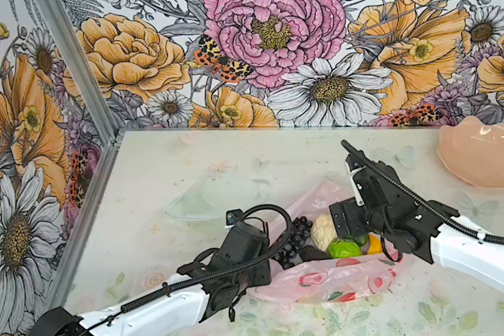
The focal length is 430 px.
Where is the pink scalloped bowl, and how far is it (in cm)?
(485, 156), 113.8 cm
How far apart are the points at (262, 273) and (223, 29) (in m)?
0.588
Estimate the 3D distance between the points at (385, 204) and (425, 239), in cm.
8.3
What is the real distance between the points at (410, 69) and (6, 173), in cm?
94.4
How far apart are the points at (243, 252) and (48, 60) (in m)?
0.675
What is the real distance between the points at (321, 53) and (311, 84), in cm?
10.0
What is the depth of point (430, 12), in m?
1.008
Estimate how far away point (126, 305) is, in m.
0.519
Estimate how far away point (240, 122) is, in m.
1.267
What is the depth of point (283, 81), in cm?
115.4
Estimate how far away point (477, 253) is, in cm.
54.5
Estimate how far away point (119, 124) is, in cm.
126.7
